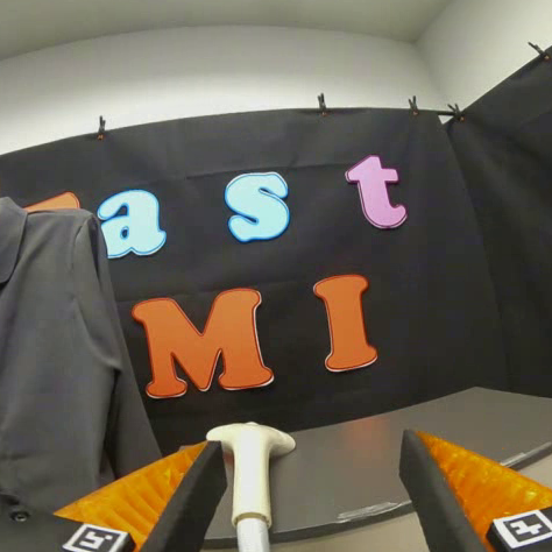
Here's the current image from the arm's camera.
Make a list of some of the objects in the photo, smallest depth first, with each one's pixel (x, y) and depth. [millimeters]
orange letter: [230, 333], 1087 mm
light blue letter: [129, 218], 1107 mm
orange letter: [351, 349], 1147 mm
light blue letter: [256, 199], 1198 mm
pink letter: [373, 179], 1296 mm

